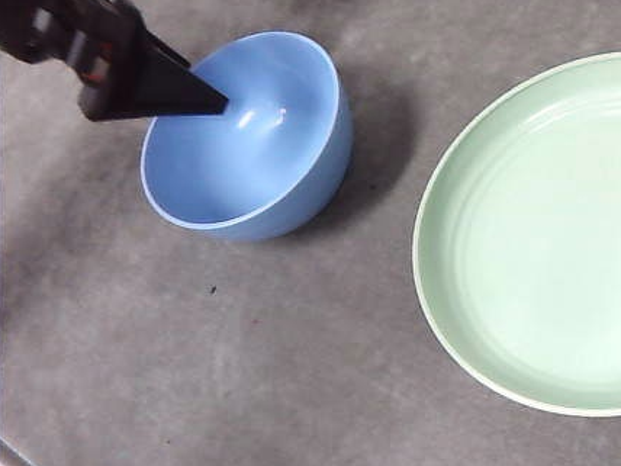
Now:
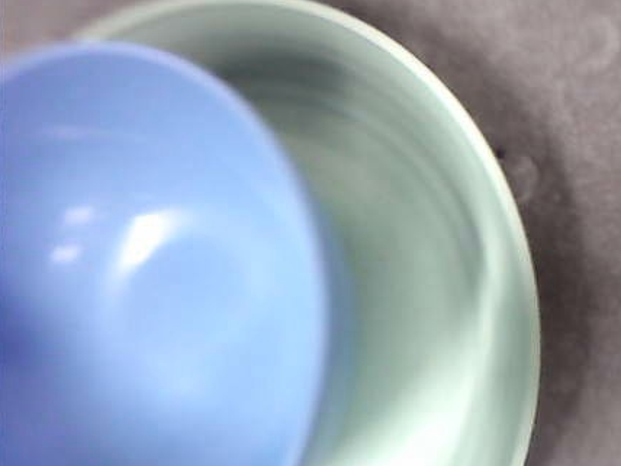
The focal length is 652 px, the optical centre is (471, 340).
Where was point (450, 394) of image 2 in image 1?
out of view
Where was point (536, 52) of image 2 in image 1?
out of view
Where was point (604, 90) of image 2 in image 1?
out of view
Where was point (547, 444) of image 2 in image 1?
out of view
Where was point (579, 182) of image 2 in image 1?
out of view
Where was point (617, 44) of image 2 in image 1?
out of view
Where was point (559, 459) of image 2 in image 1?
out of view
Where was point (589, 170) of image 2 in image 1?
out of view
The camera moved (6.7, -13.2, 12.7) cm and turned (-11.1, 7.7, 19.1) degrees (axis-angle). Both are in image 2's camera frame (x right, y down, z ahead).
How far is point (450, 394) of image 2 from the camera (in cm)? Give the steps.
Match in image 1: out of view, so can't triangulate
Depth by eye: about 18.2 cm
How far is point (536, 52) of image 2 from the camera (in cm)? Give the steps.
Match in image 1: out of view, so can't triangulate
Depth by eye: about 18.8 cm
